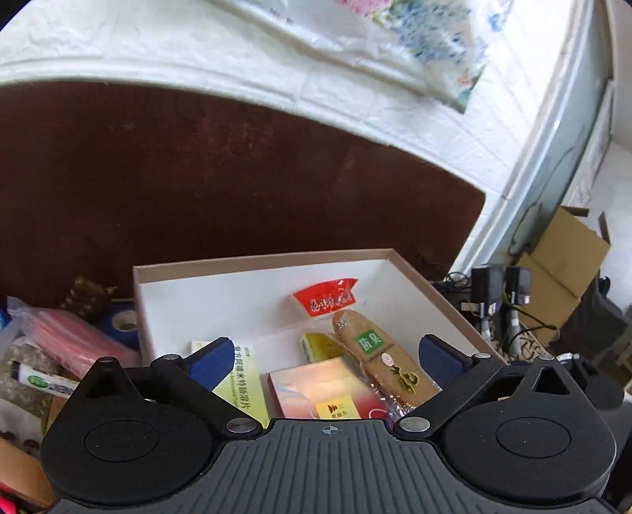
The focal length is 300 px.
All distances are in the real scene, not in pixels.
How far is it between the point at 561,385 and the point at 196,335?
276 mm

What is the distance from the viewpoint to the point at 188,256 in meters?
0.284

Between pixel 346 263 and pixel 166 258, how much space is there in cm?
19.4

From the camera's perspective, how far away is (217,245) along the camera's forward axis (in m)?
0.297

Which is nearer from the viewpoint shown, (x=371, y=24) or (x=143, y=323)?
(x=143, y=323)

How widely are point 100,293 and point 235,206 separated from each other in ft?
0.530

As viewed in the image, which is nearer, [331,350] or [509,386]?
[509,386]

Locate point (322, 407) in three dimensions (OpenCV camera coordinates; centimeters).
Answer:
(-0.4, 12.5, 24.5)

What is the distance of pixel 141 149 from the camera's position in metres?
0.196

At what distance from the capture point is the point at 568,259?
938mm

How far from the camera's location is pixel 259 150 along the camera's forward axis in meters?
0.259

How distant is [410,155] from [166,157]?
0.990 ft

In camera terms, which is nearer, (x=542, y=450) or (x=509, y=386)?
(x=542, y=450)

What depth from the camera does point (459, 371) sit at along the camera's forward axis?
0.304 feet

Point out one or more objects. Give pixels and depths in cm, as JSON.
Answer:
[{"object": "floral plastic bag", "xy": [414, 43], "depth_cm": 25.2}]

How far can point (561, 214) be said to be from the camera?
0.944 m

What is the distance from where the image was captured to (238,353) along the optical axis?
0.271 meters

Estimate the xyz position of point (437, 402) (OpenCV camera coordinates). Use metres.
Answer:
(0.028, 0.034, 0.066)
